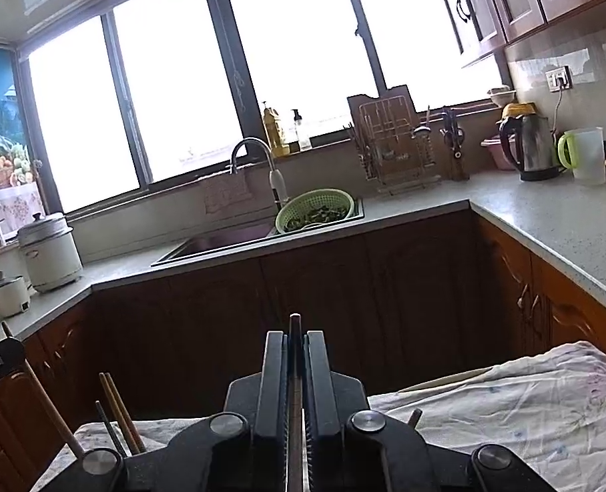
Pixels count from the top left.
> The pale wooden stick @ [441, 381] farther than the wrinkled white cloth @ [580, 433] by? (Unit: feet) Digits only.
0.6
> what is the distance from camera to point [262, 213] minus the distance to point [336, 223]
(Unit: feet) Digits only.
1.6
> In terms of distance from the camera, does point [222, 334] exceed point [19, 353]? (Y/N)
Y
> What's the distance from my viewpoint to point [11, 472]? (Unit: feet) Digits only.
2.8
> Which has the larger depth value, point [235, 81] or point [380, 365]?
point [235, 81]
